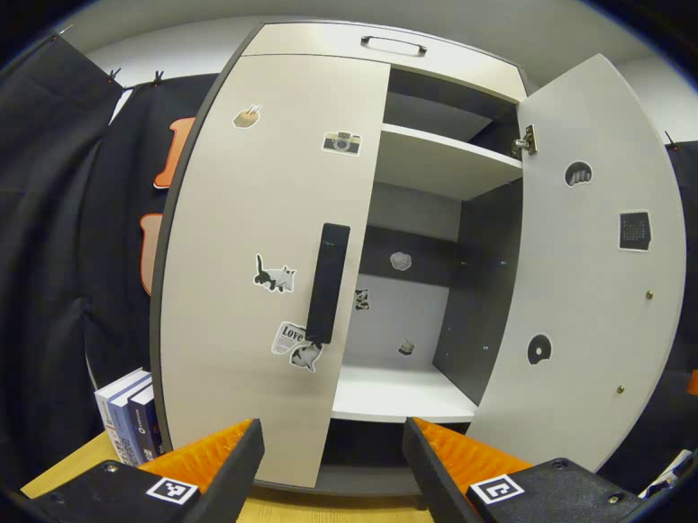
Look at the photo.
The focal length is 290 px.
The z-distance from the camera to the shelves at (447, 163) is 430 millimetres.
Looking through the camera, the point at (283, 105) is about 349 millimetres away.
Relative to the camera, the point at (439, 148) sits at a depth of 384 millimetres.
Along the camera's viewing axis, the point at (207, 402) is 338 millimetres out.
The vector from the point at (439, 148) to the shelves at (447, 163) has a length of 53 millimetres.
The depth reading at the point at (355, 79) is 359 millimetres.
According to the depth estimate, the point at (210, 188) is 340 millimetres from the camera.
